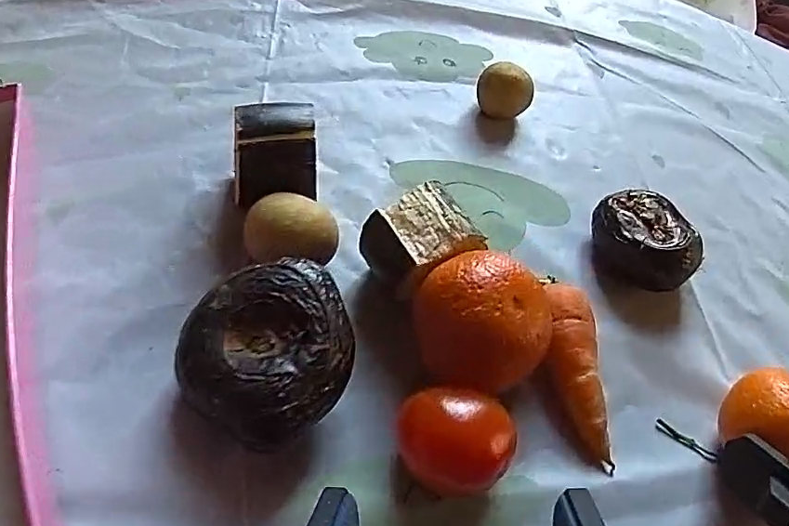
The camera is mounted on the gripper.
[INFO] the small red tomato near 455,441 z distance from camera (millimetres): 136
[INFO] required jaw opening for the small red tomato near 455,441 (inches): 1.2
